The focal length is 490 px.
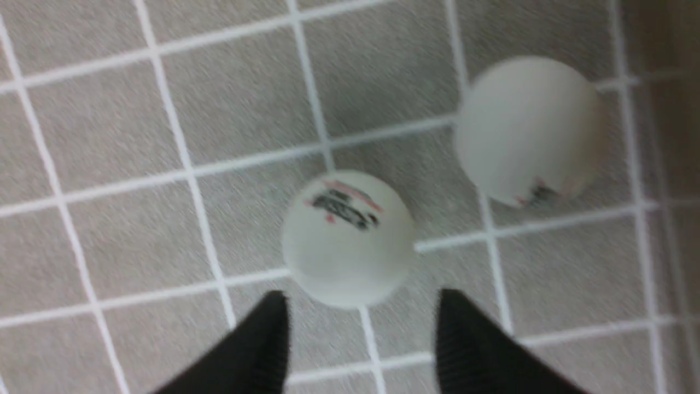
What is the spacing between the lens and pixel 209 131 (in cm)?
16.7

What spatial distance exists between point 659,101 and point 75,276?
20.6 centimetres

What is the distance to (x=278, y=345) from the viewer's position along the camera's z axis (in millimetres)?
102

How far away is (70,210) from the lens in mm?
175

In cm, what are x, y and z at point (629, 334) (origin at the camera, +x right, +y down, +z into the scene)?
(9.4, 4.5, 16.8)

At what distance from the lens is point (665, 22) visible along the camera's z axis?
15.2 cm

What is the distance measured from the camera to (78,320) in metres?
0.182

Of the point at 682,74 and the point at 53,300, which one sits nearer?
the point at 682,74

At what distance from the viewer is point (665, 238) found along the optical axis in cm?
16.2

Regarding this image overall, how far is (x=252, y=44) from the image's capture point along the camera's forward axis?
161 mm

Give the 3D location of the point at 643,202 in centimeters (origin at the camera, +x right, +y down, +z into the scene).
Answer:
(9.4, 0.0, 16.1)

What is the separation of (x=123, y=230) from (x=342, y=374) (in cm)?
9.3

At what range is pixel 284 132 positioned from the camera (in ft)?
0.541

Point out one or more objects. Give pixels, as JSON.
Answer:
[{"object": "white ball", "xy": [348, 237]}]

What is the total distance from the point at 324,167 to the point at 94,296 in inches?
3.80

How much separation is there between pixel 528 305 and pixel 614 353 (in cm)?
3.4

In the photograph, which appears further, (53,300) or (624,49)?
(53,300)
